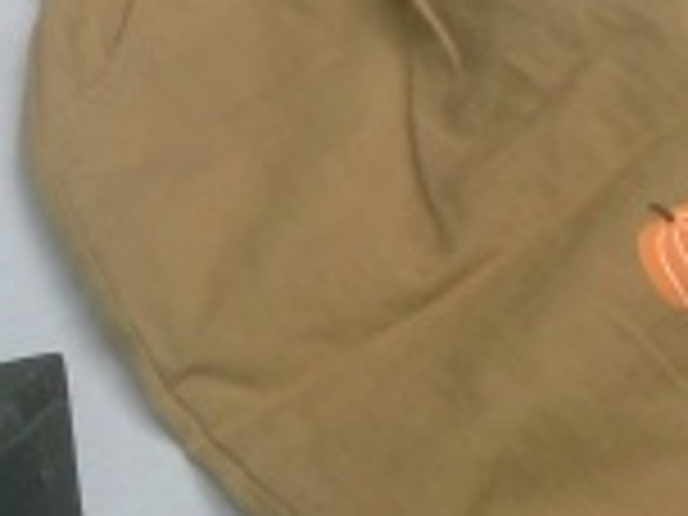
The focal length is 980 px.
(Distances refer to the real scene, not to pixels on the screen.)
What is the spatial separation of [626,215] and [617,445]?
5.8 cm

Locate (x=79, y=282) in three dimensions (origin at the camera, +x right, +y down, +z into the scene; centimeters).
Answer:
(-6.0, 0.6, 23.5)

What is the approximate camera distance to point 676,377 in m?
0.20

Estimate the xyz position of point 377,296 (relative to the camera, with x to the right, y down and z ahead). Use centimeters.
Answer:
(0.8, 0.9, 22.6)

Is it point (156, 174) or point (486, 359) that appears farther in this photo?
point (156, 174)

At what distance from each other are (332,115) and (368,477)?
0.12 metres

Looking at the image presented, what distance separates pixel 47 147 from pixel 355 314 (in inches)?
3.91

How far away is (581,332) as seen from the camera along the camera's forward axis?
21.3 centimetres

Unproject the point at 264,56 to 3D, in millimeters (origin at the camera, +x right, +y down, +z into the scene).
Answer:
(-22, -58, 301)

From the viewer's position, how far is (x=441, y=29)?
11.31 inches

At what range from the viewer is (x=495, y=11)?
282 mm

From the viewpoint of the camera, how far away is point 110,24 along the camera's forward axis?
0.31 meters

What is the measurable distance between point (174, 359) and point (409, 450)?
5.5cm

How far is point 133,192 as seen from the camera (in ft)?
0.83

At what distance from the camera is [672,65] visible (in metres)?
0.24

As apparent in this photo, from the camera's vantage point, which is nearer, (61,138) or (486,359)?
(486,359)

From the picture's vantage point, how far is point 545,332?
0.702ft

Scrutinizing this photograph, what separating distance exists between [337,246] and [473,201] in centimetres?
3.6

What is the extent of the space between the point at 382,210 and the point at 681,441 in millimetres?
94

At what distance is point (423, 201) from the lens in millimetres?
250
